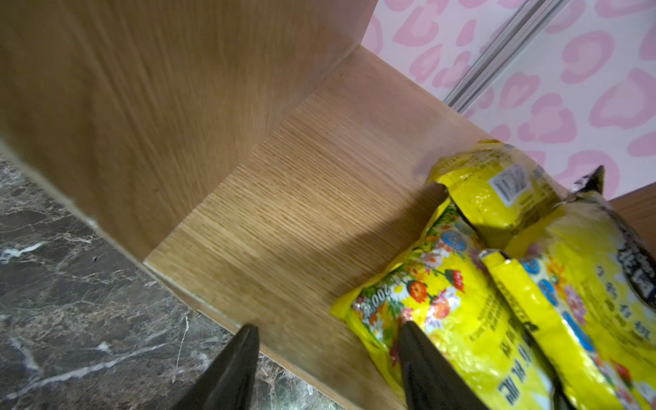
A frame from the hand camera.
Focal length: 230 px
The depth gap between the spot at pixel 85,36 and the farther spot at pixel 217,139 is 5.4 cm.
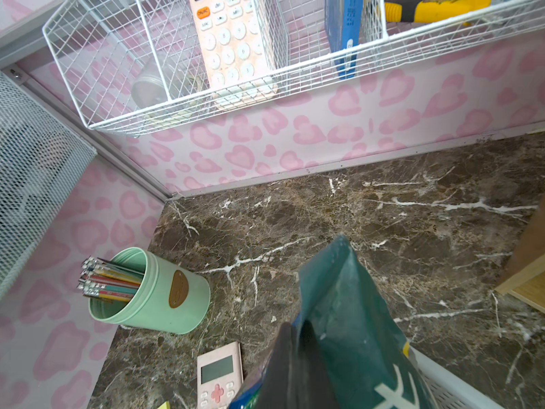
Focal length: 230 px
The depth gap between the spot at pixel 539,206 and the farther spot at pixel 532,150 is 4.9 cm.
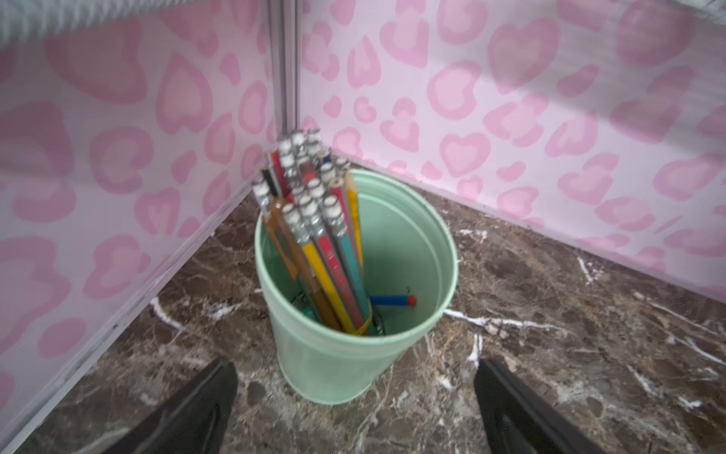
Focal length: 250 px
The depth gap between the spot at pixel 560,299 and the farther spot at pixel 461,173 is 7.6 cm.
